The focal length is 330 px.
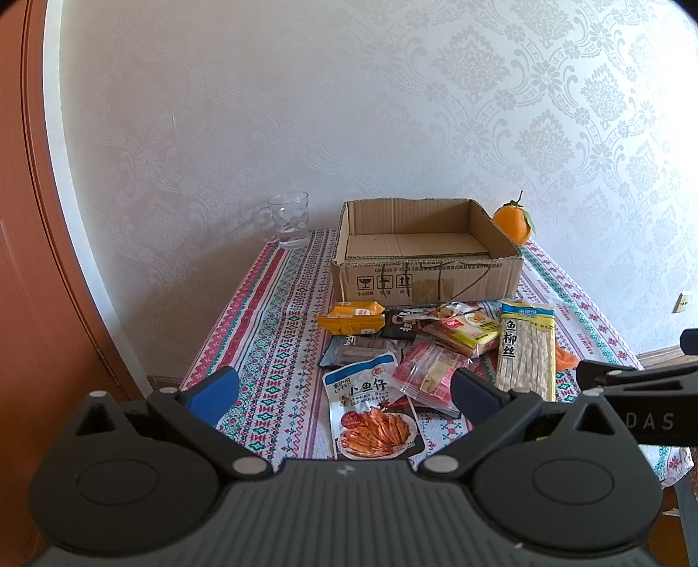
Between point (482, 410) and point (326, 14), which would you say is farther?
point (326, 14)

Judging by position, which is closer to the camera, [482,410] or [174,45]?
[482,410]

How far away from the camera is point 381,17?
44.3 centimetres

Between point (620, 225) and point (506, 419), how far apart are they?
89.4 cm

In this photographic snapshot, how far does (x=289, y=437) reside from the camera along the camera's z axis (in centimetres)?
26.9

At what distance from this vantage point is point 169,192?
63.8cm

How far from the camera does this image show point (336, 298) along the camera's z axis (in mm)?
423

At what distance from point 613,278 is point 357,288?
0.801m

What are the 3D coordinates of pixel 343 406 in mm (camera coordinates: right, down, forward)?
(0, 107, 290)

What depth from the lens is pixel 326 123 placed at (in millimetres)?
563

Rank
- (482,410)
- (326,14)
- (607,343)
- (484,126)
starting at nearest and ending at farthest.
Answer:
(482,410), (607,343), (326,14), (484,126)

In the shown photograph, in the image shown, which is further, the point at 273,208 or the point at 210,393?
the point at 273,208

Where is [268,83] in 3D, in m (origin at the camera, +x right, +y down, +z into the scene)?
(-0.145, -0.398, 0.522)

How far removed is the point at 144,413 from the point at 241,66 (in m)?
0.650

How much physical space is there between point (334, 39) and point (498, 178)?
0.429m

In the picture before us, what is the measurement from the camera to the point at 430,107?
1.753ft

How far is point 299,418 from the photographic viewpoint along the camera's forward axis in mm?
287

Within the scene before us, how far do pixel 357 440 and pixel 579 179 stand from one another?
0.724 metres

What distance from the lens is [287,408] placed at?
299 millimetres

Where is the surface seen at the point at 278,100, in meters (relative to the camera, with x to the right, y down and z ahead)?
(-0.127, -0.366, 0.541)

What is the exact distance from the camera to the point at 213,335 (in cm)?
40.6

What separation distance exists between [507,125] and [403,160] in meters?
0.235

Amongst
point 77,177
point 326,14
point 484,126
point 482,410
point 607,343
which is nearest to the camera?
point 482,410
